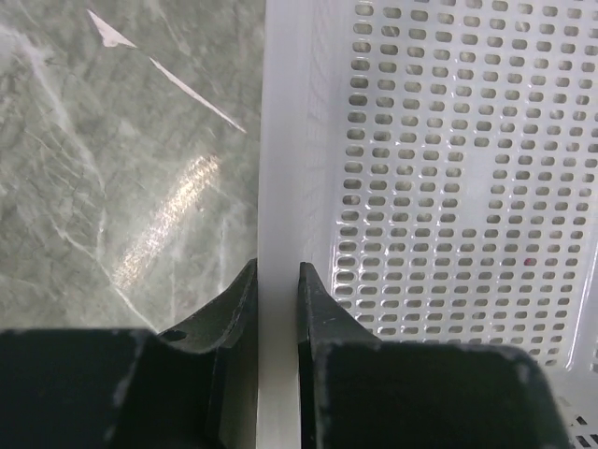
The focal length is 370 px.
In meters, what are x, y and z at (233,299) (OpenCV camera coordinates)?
(-0.018, 0.020, 0.100)

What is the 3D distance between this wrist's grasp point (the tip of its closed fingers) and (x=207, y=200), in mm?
86

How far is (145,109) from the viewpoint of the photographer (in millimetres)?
199

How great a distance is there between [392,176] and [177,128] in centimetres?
12.7

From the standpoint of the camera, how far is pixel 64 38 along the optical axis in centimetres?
18.7

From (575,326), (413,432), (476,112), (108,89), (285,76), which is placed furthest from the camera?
(575,326)

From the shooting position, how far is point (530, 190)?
0.229 meters

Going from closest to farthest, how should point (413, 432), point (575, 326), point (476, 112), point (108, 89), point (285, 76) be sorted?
point (413, 432)
point (285, 76)
point (108, 89)
point (476, 112)
point (575, 326)

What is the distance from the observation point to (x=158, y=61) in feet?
0.640

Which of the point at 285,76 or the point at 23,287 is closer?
the point at 285,76

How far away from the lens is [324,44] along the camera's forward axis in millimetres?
198

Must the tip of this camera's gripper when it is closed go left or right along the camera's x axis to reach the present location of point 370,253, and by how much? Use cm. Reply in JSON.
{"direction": "right", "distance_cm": 5.1}

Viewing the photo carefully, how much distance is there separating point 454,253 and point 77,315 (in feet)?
0.772

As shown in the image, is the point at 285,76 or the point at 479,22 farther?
the point at 479,22

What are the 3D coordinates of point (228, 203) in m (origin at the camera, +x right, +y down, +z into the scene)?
(-0.041, -0.014, 0.215)

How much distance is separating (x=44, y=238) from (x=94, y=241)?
0.027 m

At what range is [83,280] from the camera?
0.213 meters

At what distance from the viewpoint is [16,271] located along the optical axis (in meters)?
0.207

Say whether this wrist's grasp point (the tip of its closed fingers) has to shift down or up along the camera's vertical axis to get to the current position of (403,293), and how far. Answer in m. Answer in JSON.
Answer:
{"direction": "down", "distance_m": 0.025}

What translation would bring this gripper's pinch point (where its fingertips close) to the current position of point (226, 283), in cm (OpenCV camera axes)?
(-3.8, 1.7, 7.6)

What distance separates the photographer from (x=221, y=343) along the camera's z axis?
6.8cm

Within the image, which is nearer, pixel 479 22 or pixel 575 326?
pixel 479 22

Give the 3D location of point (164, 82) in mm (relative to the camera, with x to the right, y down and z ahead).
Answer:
(-72, -78, 198)

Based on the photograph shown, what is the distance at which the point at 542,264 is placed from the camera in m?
0.241

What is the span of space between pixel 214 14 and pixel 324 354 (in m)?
0.208

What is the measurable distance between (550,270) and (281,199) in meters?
0.222

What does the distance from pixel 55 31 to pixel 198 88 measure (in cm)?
7.5
